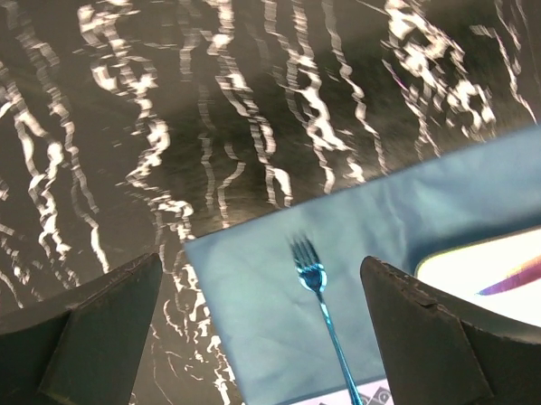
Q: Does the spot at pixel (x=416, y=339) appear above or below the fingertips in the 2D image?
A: The spot at pixel (x=416, y=339) appears below the fingertips in the 2D image.
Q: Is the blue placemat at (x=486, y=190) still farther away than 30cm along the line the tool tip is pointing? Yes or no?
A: No.
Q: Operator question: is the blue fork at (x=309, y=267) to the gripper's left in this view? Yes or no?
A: No.
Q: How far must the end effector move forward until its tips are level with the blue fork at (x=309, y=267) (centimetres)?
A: 10.7cm.
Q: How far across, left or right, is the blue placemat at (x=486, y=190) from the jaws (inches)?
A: About 8.1in to the right.
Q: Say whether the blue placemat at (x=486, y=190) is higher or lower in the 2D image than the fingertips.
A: In the 2D image, the blue placemat at (x=486, y=190) appears higher than the fingertips.
